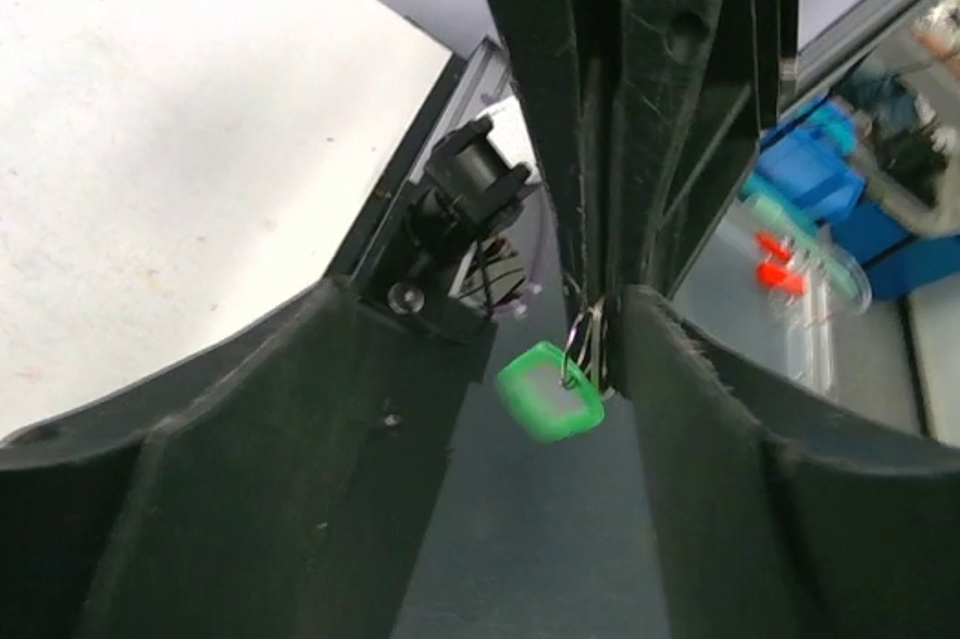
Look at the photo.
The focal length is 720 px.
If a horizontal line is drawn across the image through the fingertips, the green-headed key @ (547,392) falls below it.
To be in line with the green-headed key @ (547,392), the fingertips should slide 1.4 centimeters to the right.
